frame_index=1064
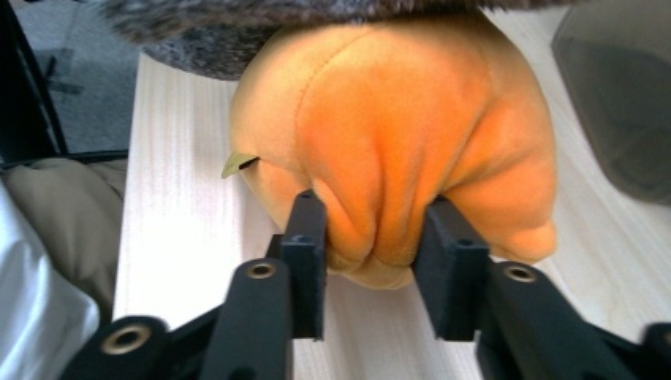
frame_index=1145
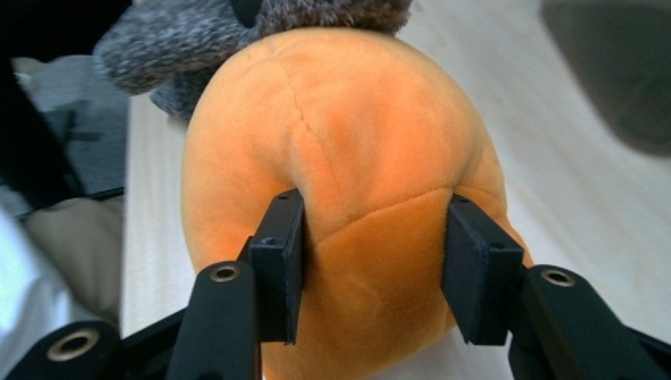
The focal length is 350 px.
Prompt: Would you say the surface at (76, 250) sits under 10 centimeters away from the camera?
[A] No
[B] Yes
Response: A

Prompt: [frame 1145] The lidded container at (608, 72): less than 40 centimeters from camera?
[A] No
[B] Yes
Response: B

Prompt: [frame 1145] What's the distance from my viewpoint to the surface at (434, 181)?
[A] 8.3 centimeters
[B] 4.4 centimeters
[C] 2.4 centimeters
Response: A

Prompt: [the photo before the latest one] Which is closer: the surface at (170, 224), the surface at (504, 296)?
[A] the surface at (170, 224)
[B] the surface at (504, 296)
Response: B

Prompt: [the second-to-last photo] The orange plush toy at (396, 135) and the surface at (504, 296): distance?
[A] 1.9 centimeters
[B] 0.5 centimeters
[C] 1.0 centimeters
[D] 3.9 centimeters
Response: D

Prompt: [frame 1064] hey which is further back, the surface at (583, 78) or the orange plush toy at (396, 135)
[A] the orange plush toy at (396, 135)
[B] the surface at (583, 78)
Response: B

